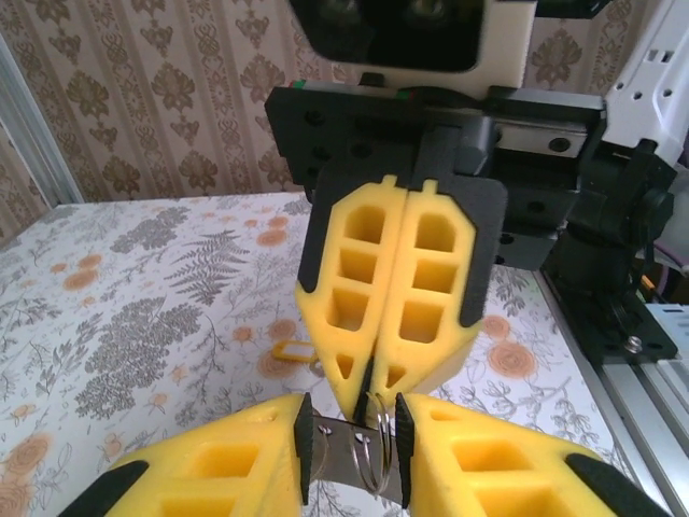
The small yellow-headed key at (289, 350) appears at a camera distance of 38.6 cm.
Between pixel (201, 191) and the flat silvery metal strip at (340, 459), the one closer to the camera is the flat silvery metal strip at (340, 459).
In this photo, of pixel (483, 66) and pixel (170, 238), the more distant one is pixel (170, 238).
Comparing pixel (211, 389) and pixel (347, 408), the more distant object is pixel (211, 389).
